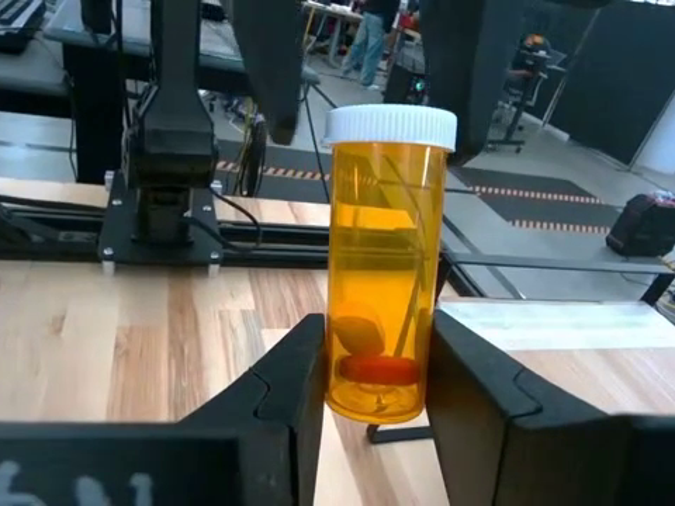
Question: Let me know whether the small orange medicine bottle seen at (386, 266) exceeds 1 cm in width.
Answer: yep

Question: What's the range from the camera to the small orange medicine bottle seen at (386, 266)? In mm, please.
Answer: 92

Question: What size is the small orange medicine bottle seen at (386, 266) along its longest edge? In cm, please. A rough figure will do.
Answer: 6

